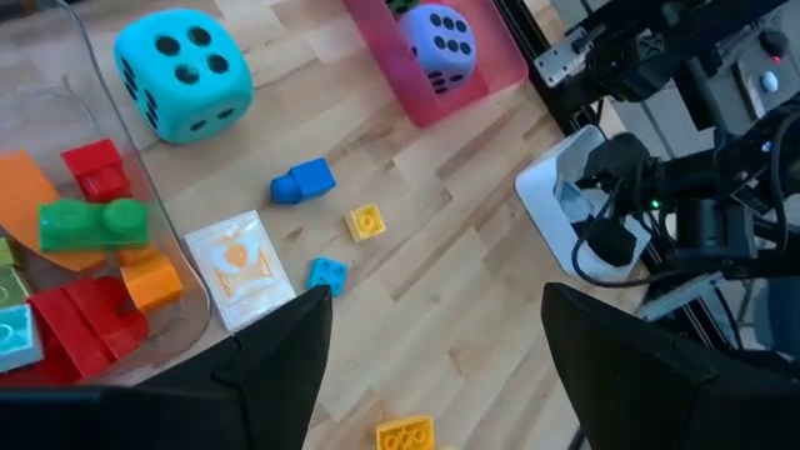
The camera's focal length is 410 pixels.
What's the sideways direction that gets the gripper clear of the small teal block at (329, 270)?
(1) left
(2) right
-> 2
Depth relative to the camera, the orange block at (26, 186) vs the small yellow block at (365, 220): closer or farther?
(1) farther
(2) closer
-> 2
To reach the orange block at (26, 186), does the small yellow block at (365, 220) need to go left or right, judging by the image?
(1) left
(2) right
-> 1
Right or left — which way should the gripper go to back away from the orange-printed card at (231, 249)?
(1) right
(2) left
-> 1
